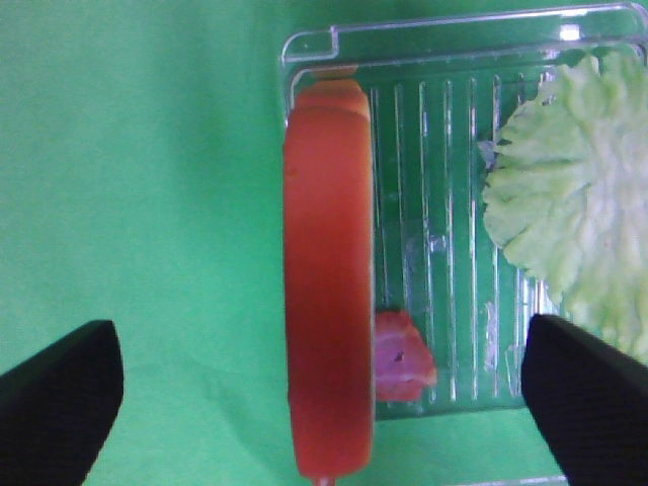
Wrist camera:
<question>To get the green cloth seen at (143, 126) more centred, should the arm rotate the camera a bit right? Answer in JSON.</question>
<answer>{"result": "no"}</answer>
<question>If the lettuce seen at (565, 192) were pushed farther away from the gripper in the camera view, which side of the gripper would it end up on, right or left? Answer in JSON.</question>
<answer>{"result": "right"}</answer>
<question>If this photo were flipped horizontally, would the lettuce seen at (565, 192) appear on the left or right side of the gripper? Answer in JSON.</question>
<answer>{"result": "left"}</answer>
